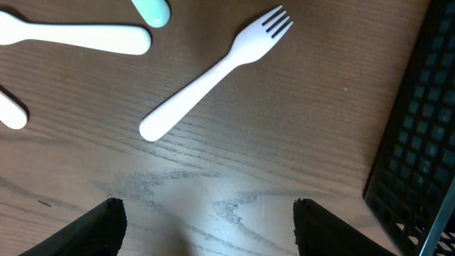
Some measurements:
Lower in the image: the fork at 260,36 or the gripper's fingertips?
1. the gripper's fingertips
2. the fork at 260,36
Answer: 1
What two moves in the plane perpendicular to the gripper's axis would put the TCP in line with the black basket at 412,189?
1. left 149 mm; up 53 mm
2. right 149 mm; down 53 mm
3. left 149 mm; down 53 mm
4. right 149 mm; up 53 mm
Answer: 2
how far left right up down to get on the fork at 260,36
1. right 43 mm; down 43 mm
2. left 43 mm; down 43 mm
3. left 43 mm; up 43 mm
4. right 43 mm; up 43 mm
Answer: 4
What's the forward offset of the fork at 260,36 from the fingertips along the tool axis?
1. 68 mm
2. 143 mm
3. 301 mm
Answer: 2
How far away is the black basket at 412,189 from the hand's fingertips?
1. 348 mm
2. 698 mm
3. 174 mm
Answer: 3
